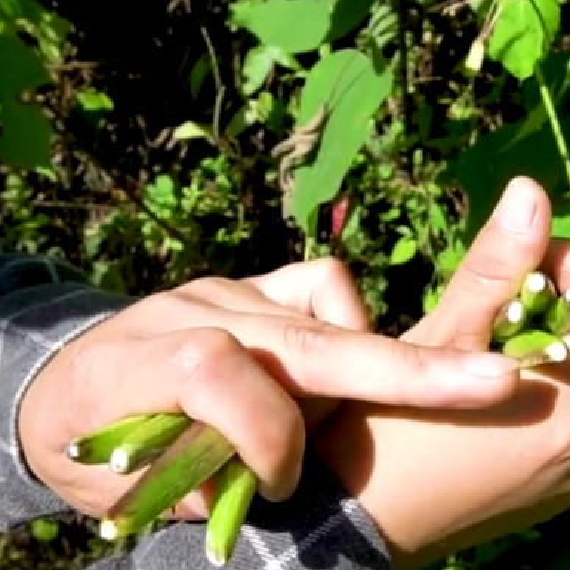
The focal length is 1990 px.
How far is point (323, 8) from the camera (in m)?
0.820
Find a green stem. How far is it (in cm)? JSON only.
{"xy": [563, 151], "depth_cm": 78.1}
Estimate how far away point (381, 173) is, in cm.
110.2
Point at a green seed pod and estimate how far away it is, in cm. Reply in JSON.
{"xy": [168, 480], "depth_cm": 53.8}
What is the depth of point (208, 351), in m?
0.579
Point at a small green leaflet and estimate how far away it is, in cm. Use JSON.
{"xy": [339, 128], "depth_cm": 81.8}
